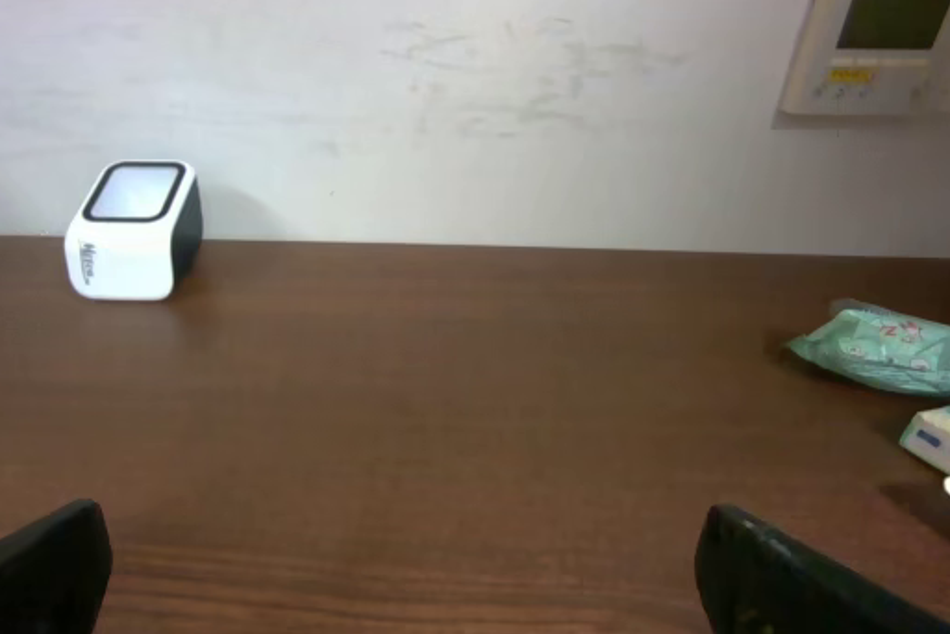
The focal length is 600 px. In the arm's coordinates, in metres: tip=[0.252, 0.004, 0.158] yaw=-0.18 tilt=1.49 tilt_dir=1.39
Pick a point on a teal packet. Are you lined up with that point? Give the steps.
Teal packet: pixel (910, 355)
Where the gripper would land, going straight down: below the picture
Error right in the picture ~ 0.332 m
Error up in the picture ~ 0.260 m
Picture right, in the arm's axes = (cos(yaw), sin(yaw)) = (cos(-0.18), sin(-0.18)) = (0.984, -0.179)
Picture up, in the arm's axes = (-sin(yaw), cos(yaw)) = (0.179, 0.984)
Move = error right * picture right + error up * picture up = 0.332 * (0.984, -0.179) + 0.260 * (0.179, 0.984) = (0.373, 0.196) m
New position = tip + move = (0.252, 0.004) + (0.373, 0.196) = (0.625, 0.200) m
Length of the move = sqrt(0.373**2 + 0.196**2) = 0.421 m
Lined up (within 0.02 m)? 0.421 >= 0.02, so no
